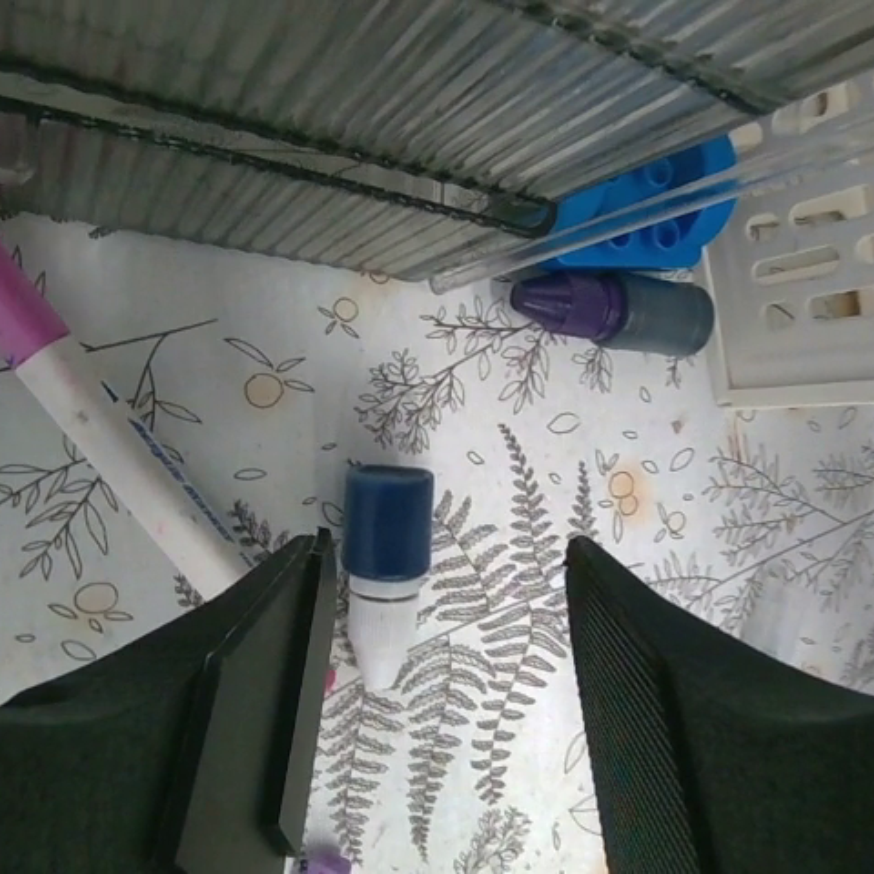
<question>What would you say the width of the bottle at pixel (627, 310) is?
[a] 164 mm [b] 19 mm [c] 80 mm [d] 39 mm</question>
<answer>b</answer>
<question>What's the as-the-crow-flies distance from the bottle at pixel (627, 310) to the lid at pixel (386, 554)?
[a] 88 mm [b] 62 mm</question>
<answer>a</answer>
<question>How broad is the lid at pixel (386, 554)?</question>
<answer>18 mm</answer>
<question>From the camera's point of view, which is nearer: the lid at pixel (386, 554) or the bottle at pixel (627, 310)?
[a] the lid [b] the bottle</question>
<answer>a</answer>
